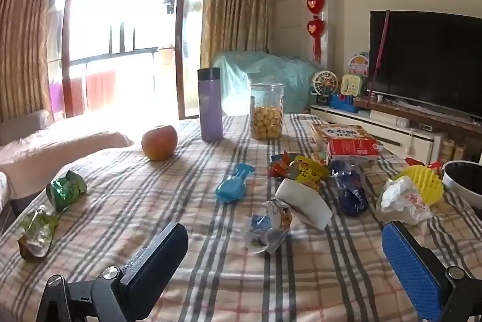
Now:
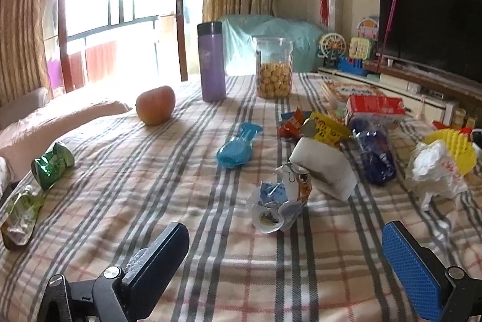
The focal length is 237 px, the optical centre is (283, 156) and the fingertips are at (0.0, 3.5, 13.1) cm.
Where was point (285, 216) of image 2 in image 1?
[270, 240]
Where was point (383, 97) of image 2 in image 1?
[360, 140]
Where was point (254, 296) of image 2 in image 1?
[246, 301]
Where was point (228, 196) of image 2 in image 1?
[225, 226]
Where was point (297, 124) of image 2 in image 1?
[285, 165]
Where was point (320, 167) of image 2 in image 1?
[299, 202]
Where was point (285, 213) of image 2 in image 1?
[271, 238]
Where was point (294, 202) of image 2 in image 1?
[277, 229]
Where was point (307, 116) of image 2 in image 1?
[292, 158]
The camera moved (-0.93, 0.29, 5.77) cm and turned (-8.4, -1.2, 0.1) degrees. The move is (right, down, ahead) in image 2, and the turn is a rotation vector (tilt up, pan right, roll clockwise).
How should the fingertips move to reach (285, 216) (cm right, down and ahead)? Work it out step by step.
Same point in image 1: (270, 240)
Lens distortion: too large to triangulate
Depth ≈ 19.5 cm
Right of the camera ≈ 0.2 cm
Down from the camera ≈ 5.1 cm
Offset = (right, down, depth) − fingertips = (0.2, 5.1, 19.5) − (0.0, 3.5, 13.1) = (0.2, 1.6, 6.4) cm
If I closed now, would that point be between the fingertips? no
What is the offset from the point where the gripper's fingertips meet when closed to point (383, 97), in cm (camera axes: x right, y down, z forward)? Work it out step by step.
Same point in image 1: (360, 140)
Lens distortion: too large to triangulate
Depth ≈ 30.9 cm
Right of the camera ≈ 14.4 cm
Down from the camera ≈ -8.4 cm
Offset = (right, down, depth) − fingertips = (14.4, -8.4, 30.9) − (0.0, 3.5, 13.1) = (14.4, -11.9, 17.8) cm
If I closed now, would that point be between the fingertips? no
